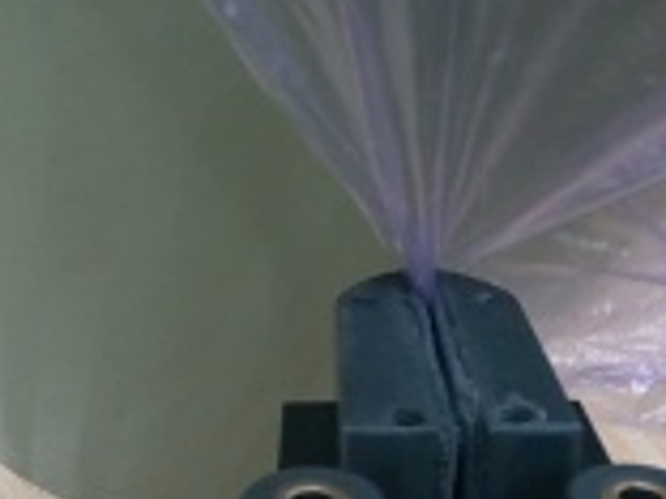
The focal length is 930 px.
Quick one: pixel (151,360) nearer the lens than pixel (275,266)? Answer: no
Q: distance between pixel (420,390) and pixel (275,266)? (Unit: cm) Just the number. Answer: 5.6
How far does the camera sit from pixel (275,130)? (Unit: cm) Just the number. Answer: 11.6
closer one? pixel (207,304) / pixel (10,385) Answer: pixel (207,304)
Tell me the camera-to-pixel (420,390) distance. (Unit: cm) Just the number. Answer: 8.5
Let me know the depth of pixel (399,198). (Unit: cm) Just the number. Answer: 10.0
